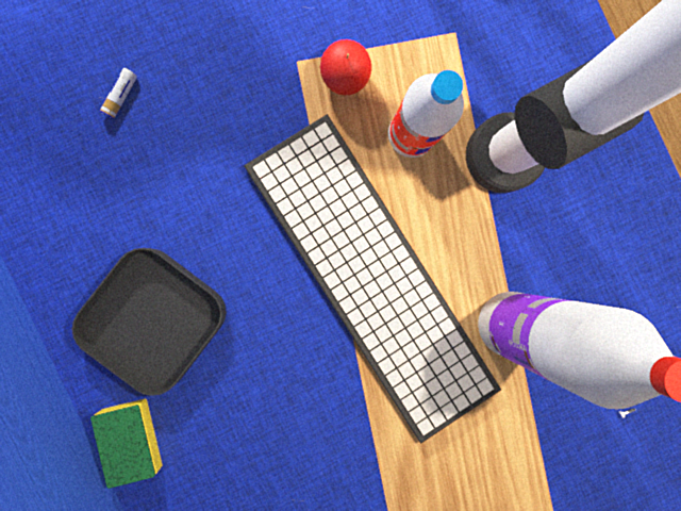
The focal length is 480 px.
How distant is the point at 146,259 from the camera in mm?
628

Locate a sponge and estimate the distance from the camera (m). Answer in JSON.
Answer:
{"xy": [127, 443], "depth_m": 0.596}

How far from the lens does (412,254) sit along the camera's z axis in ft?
2.075

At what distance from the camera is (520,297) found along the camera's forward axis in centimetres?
58.1

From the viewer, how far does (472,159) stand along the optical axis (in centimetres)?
62.0

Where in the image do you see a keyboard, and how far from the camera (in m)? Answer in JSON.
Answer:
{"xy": [372, 278], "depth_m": 0.630}

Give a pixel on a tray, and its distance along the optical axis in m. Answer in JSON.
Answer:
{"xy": [149, 320], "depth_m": 0.628}

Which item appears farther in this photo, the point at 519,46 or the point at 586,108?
the point at 519,46

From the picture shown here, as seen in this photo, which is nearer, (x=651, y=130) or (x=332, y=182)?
(x=332, y=182)

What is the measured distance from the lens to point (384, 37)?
0.650m

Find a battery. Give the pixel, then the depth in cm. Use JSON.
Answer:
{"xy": [118, 94], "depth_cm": 61.5}

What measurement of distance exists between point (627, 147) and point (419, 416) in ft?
1.534

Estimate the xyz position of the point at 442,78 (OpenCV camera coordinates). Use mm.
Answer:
(99, -173, 468)

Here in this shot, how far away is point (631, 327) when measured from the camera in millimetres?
396

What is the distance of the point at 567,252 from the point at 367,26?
1.355ft

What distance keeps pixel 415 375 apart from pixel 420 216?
0.211 meters

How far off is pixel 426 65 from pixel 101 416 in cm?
62.0

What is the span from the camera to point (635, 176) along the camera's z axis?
0.664 meters

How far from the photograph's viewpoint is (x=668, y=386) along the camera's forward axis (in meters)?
0.341

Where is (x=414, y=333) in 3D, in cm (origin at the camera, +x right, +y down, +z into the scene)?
(9.7, 10.3, 62.8)
